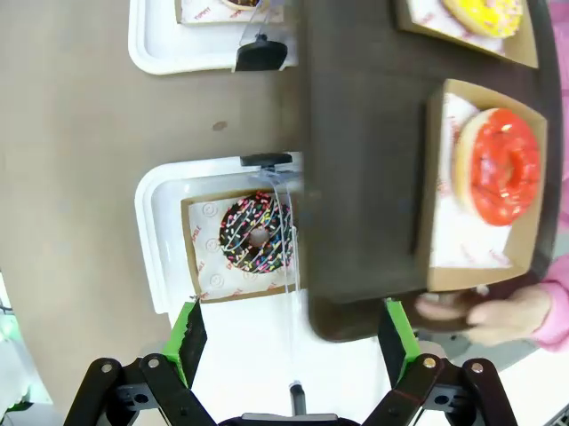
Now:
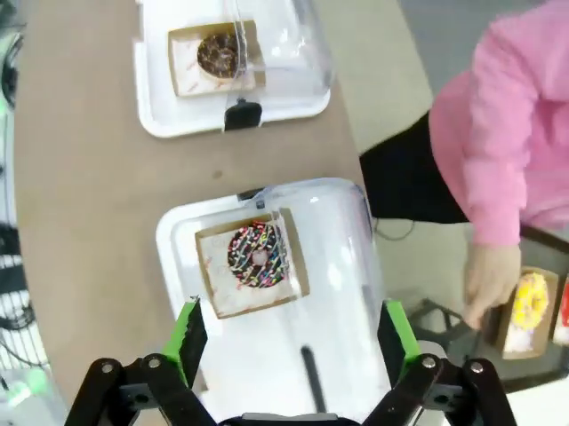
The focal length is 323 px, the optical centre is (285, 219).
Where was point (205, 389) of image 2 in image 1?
hidden
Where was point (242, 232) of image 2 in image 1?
[241, 205]
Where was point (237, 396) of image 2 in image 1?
[215, 379]
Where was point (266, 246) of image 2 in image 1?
[268, 226]
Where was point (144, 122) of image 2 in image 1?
[133, 55]
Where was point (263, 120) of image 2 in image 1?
[286, 64]
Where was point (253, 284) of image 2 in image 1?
[247, 269]
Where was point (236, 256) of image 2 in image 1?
[230, 235]
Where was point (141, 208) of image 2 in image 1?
[122, 159]
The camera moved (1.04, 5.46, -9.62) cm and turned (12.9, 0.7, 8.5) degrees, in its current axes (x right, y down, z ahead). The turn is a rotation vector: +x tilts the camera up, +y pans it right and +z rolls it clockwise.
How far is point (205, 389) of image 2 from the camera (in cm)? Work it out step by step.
Same point in image 1: hidden, so can't triangulate
Estimated depth ≈ 45.3 cm
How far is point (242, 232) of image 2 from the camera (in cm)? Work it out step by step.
Same point in image 1: (241, 205)
Lens distortion: small
Without the rotation = (241, 205) rotated by (-12.9, -0.7, -8.5) degrees = (240, 285)
Disparity in y = 285 − 232 = 53 px
Pixels from centre = 285 − 219 = 66 px
Depth = (focal length × move down − pixels from centre × move ahead) ÷ disparity = (323 × 5.46 − 66 × (-9.62)) ÷ 53 = (1763.58 − (-634.92)) ÷ 53 = 2398.5 ÷ 53 = 45.3 cm
